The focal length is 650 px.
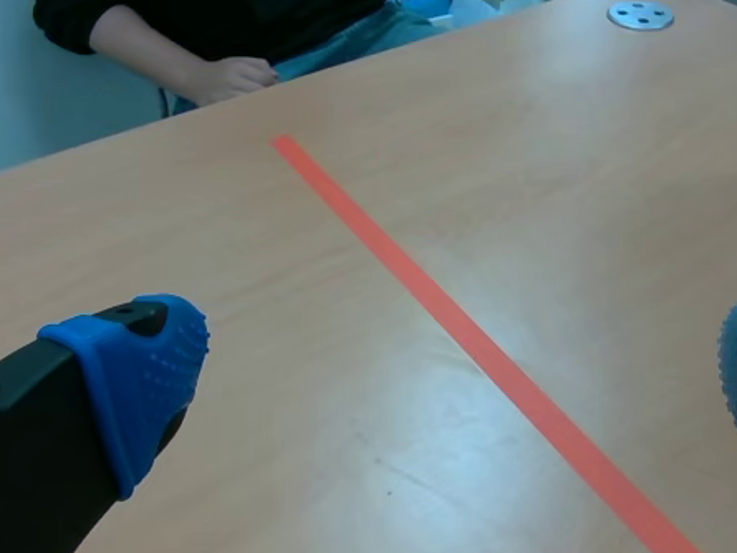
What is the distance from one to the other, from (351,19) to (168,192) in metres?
0.605

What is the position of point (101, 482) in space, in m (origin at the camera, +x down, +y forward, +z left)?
(0.027, 0.088, 0.035)

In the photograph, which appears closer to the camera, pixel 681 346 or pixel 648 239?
pixel 681 346

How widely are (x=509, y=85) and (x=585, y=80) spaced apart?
80 mm

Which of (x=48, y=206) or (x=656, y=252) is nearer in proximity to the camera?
(x=656, y=252)

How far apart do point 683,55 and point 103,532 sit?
70.4cm

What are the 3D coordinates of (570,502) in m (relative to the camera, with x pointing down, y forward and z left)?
(0.120, 0.335, -0.107)

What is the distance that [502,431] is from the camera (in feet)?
1.214

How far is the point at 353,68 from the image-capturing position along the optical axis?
0.715m

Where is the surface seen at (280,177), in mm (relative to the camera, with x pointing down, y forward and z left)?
(-85, 572, 75)

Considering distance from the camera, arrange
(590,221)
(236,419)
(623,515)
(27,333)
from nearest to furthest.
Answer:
1. (623,515)
2. (236,419)
3. (27,333)
4. (590,221)

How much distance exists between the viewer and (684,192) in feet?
1.694

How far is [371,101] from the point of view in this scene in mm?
657

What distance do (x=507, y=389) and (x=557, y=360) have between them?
0.040 meters

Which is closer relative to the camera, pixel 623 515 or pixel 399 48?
pixel 623 515

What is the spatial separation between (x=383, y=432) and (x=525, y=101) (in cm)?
40.1

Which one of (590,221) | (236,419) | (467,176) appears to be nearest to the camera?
(236,419)

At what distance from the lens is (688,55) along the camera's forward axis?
2.268 feet

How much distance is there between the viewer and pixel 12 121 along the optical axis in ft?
3.363

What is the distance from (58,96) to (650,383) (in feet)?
3.295

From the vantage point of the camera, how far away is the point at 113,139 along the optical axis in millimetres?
639

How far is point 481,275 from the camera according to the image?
464mm

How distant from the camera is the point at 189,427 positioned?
0.390 meters
